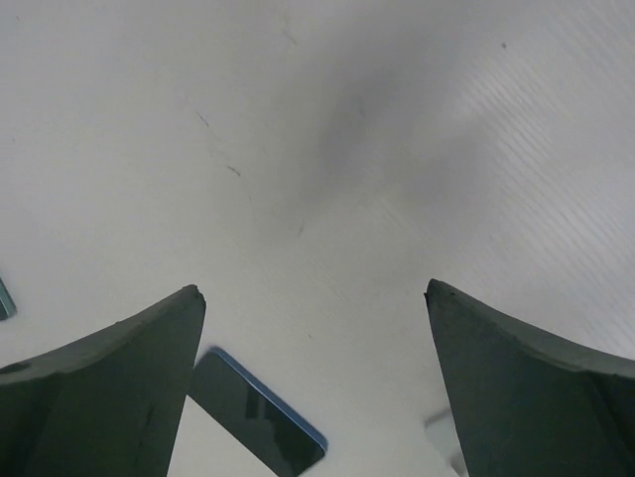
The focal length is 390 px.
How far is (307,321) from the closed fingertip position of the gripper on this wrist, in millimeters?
179

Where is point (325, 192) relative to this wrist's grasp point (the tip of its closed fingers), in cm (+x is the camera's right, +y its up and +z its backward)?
(0.7, 5.5, -13.0)

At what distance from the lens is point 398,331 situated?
11.83 inches

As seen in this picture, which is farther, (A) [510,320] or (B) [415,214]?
(B) [415,214]

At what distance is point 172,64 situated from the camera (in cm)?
28.0

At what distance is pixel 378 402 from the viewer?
329 mm

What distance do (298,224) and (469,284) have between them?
0.13m

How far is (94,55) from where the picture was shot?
0.30 m

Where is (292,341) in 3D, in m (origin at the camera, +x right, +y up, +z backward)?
(-0.023, -0.084, -0.334)

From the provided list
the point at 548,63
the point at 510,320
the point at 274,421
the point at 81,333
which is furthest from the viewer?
the point at 81,333

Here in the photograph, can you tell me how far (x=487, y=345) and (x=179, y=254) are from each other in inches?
11.48

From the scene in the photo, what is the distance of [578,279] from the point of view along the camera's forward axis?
0.819 ft

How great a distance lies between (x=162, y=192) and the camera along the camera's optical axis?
320mm

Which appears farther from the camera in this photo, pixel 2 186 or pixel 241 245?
pixel 2 186

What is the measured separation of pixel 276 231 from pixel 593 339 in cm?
23.5

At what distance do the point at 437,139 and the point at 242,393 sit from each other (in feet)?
0.91

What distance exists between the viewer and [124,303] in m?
0.38

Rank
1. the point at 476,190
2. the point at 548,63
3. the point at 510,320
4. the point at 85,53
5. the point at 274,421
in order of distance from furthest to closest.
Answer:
the point at 274,421 → the point at 85,53 → the point at 476,190 → the point at 548,63 → the point at 510,320

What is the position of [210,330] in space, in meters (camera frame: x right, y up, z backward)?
(-0.100, -0.080, -0.357)

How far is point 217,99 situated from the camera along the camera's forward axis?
0.28m

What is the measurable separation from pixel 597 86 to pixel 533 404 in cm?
21.3

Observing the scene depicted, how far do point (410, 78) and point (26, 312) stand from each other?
1.519 feet

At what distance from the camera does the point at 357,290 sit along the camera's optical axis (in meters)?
0.30

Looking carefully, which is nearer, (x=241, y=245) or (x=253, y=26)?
(x=253, y=26)

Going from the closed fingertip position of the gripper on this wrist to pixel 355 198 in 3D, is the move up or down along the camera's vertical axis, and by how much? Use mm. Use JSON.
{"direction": "up", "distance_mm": 50}

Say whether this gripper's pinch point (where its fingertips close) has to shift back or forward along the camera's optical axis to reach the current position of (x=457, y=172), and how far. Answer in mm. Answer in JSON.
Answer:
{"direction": "forward", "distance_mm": 100}

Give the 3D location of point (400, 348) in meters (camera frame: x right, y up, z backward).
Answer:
(0.064, -0.082, -0.305)
